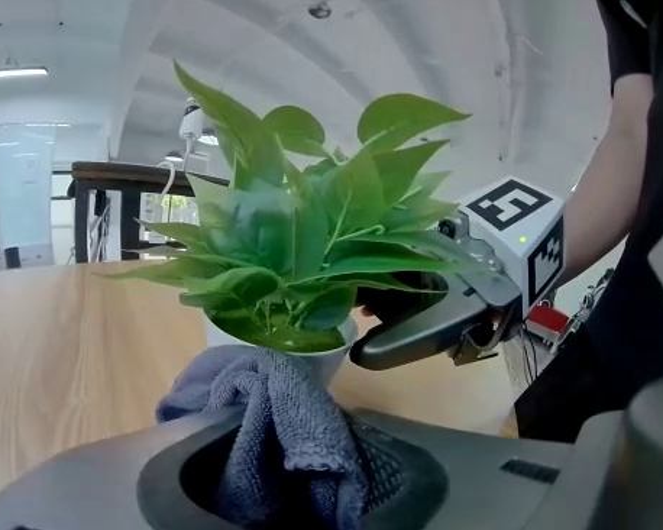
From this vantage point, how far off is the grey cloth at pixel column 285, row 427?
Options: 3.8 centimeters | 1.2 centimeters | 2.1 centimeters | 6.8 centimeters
6.8 centimeters
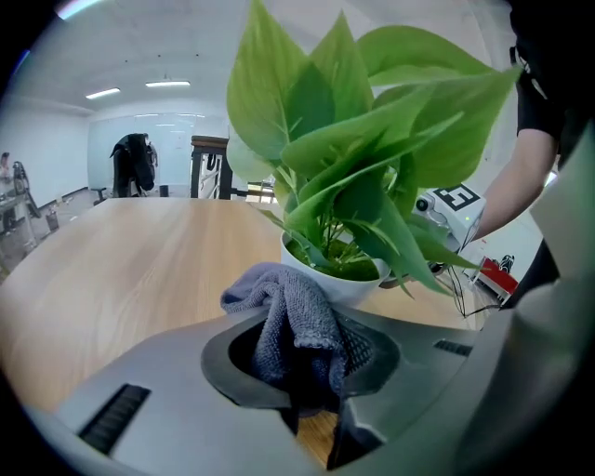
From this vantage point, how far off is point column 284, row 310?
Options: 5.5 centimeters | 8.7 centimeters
8.7 centimeters
